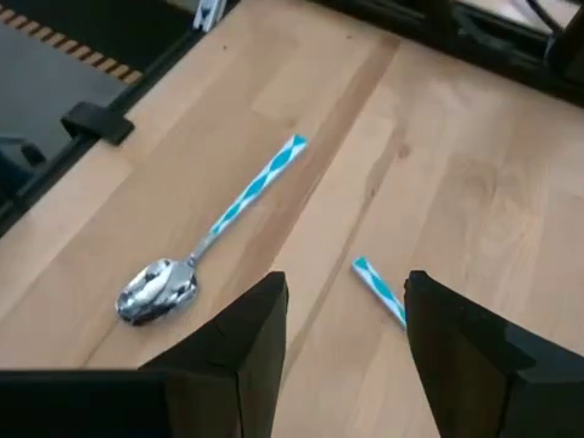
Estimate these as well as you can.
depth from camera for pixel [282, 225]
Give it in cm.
Approx. 31.4 cm.
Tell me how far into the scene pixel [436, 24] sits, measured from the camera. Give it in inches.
Approx. 16.3 in.
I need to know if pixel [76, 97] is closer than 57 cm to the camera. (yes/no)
No.
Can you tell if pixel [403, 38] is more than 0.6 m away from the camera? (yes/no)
No.
